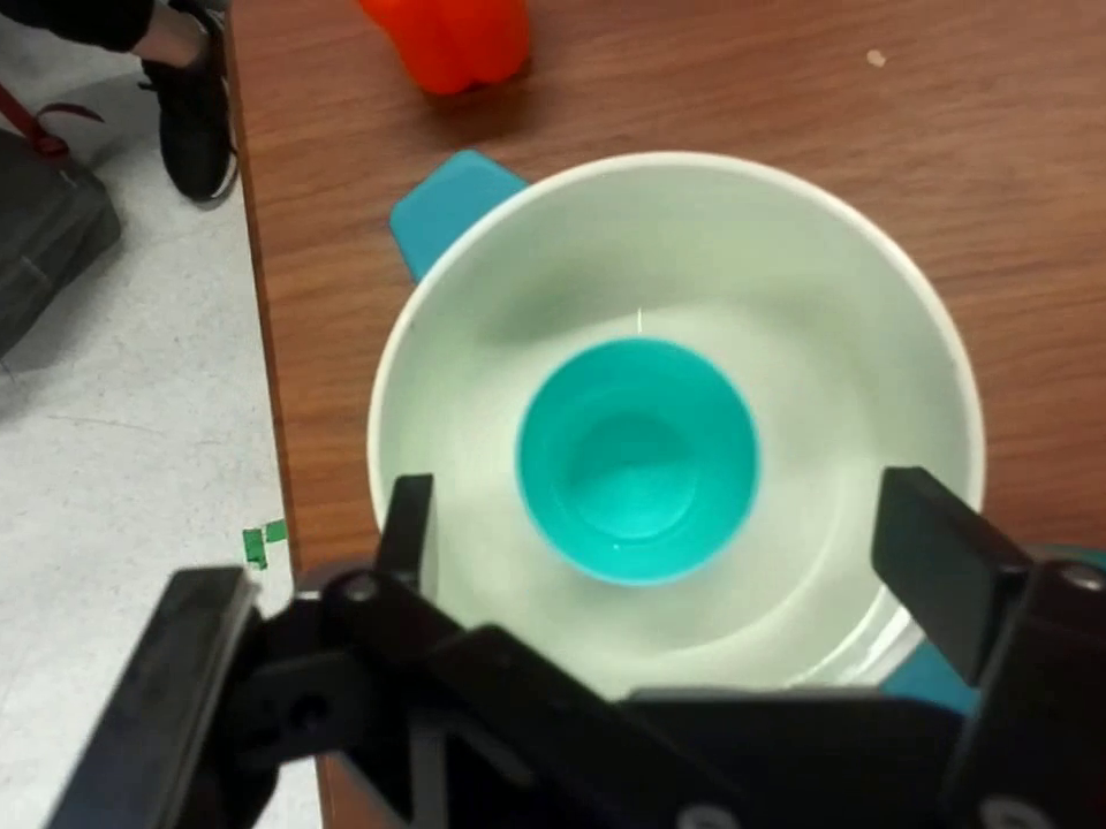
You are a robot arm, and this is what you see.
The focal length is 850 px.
The distance from the camera to the blue cup is 8.8 in.
The real width of the blue cup is roughly 2.4 in.
In camera coordinates, the dish has a depth of 7.9 in.
